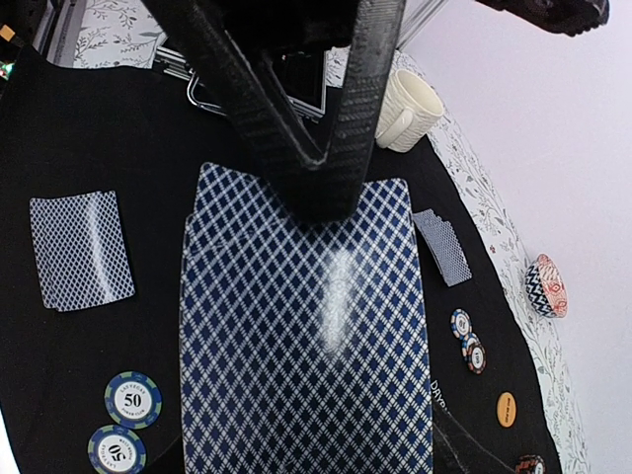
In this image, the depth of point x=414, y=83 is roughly 0.438 meters.
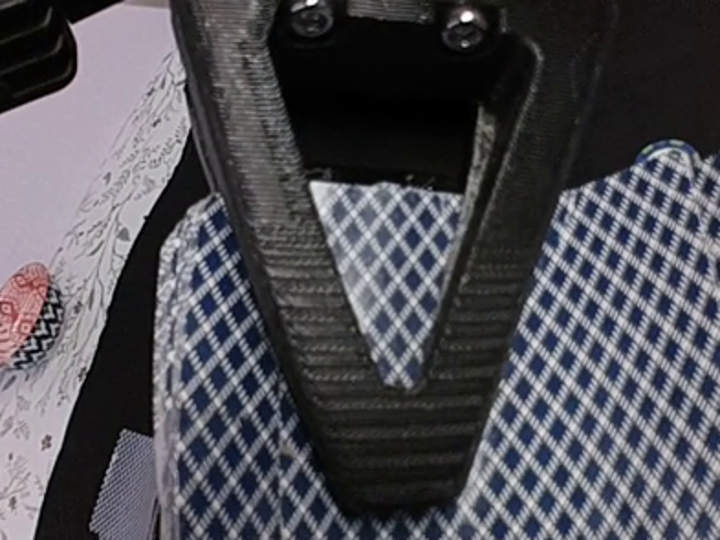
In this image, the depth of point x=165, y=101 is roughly 0.756 meters.
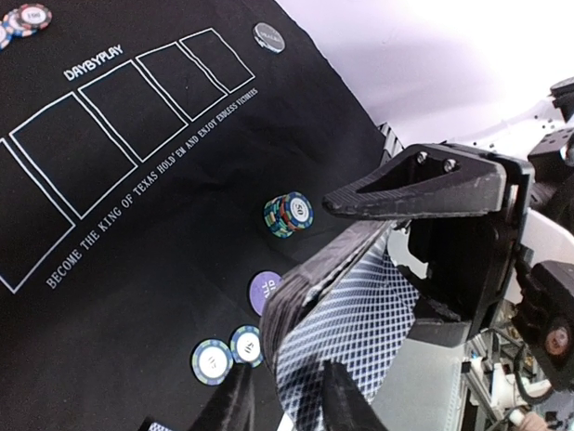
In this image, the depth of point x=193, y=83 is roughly 0.324 meters.
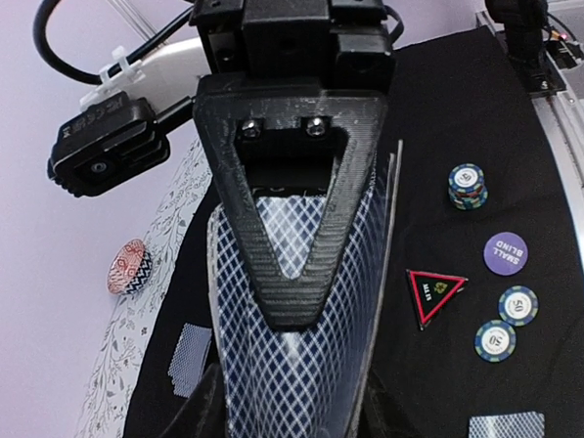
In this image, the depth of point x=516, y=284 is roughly 0.269 meters.
